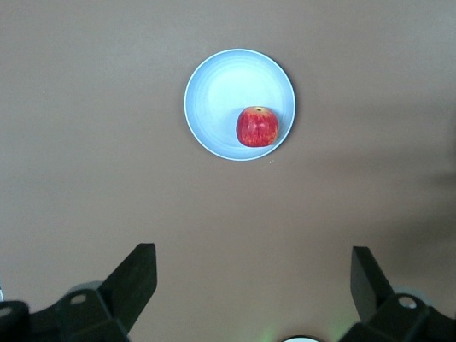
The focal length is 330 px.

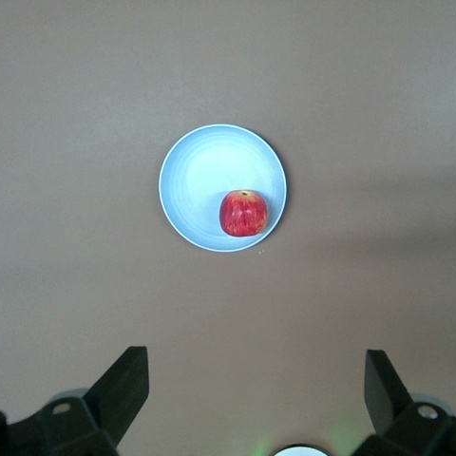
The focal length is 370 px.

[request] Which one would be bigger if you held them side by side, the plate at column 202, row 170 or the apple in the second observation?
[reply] The plate.
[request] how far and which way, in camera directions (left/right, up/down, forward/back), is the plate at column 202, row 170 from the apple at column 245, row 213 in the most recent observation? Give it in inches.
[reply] Left 2.9 inches; up 2.8 inches; forward 1.9 inches.
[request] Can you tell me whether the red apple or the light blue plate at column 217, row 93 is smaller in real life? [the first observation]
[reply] The red apple.
